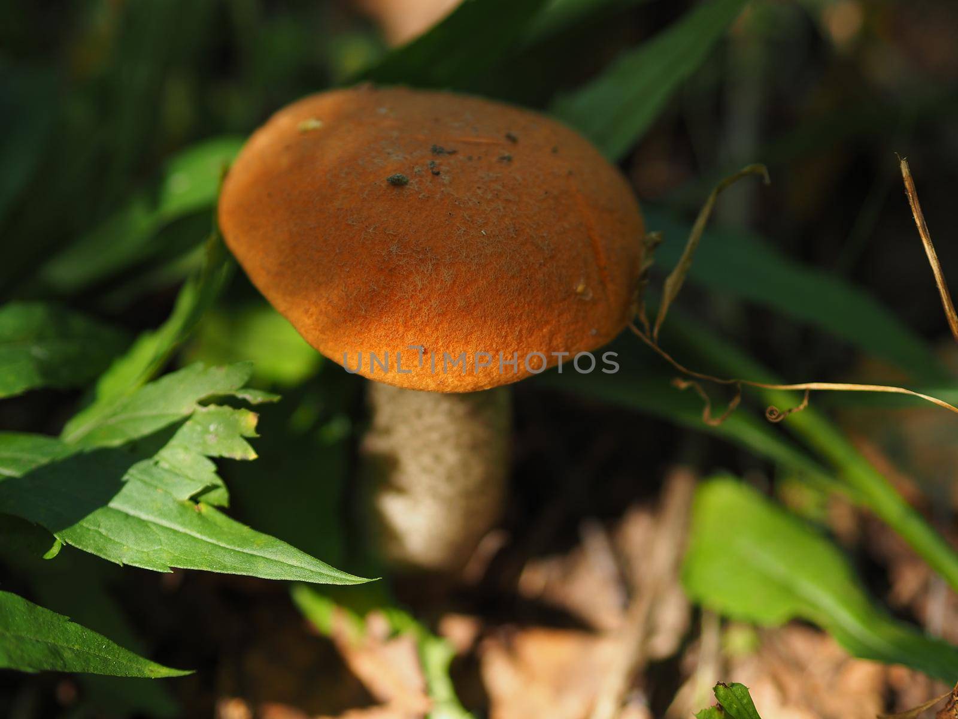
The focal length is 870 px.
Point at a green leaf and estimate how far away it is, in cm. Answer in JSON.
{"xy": [795, 293], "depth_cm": 19.5}
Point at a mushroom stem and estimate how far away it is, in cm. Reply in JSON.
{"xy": [434, 473], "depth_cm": 16.3}
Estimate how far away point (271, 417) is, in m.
0.166
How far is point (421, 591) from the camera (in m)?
0.183
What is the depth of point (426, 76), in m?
0.175
